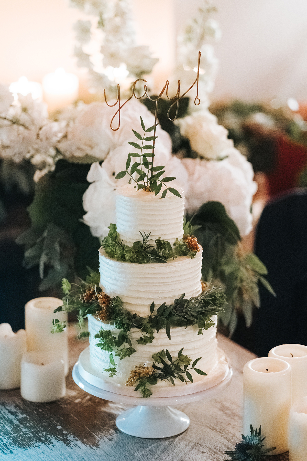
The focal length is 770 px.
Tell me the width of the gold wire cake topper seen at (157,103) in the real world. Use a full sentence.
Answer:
To fit around the gold wire cake topper seen at (157,103), the fingers should spread 17 centimetres.
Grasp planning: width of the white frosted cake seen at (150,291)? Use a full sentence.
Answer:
The white frosted cake seen at (150,291) is roughly 20 centimetres across.
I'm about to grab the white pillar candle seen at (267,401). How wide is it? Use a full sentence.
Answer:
From the image, the width of the white pillar candle seen at (267,401) is estimated at 8 centimetres.
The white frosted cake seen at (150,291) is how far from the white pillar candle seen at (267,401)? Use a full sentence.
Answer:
From the white pillar candle seen at (267,401) to the white frosted cake seen at (150,291) it is 27 centimetres.
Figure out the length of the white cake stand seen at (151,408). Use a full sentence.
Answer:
From one end to the other, the white cake stand seen at (151,408) is roughly 27 centimetres.
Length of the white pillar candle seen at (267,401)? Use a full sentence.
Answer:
Judging from the image, the white pillar candle seen at (267,401) is about 16 centimetres long.
